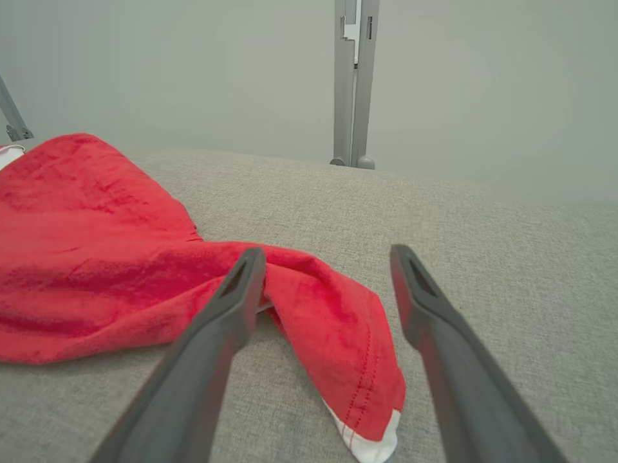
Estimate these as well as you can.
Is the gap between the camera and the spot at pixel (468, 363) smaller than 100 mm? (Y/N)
Y.

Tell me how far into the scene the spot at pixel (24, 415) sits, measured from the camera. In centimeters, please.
~16 cm.

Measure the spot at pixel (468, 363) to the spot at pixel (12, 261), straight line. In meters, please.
~0.23 m.

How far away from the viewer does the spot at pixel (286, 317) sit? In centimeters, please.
~15 cm.

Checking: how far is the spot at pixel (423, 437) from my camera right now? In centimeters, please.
~15 cm.

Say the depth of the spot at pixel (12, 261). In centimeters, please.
~18 cm.

